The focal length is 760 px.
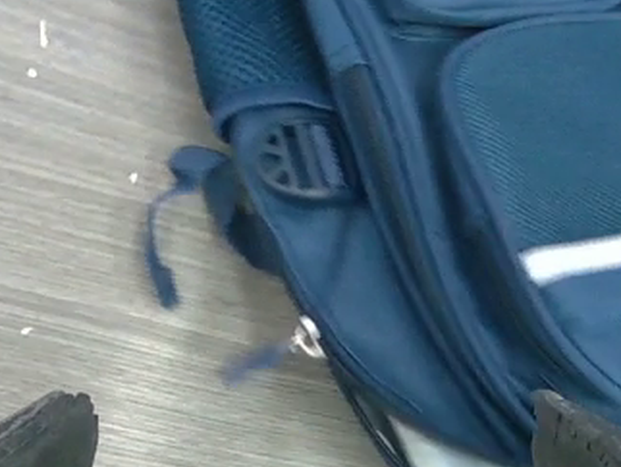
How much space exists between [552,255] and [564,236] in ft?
0.043

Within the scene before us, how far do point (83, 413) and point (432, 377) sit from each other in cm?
12.5

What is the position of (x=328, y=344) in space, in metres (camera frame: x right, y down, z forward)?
(0.006, 0.035, 0.237)

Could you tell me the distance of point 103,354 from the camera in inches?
11.09

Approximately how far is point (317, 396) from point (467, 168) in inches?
4.43

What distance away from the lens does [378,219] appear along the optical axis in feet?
0.828

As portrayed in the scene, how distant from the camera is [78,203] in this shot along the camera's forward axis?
296 millimetres

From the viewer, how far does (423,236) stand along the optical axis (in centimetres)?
24.3

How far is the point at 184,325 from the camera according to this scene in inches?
11.58

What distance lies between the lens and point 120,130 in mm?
309

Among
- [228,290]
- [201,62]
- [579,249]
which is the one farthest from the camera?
[228,290]

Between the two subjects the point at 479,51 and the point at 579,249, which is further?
the point at 479,51

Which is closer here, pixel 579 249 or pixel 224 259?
pixel 579 249

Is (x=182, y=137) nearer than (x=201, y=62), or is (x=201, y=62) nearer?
(x=201, y=62)

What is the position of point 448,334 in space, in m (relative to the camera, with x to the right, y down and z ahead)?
(0.043, 0.032, 0.235)

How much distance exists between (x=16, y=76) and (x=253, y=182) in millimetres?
116

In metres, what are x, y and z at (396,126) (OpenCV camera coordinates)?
(0.028, -0.035, 0.256)

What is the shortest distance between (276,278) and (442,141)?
93 millimetres

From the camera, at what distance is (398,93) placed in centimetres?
26.2

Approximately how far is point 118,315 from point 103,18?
12.3 cm

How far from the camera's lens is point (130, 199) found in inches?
11.89

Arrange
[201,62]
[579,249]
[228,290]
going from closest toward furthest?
[579,249] → [201,62] → [228,290]

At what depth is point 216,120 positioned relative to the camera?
261mm
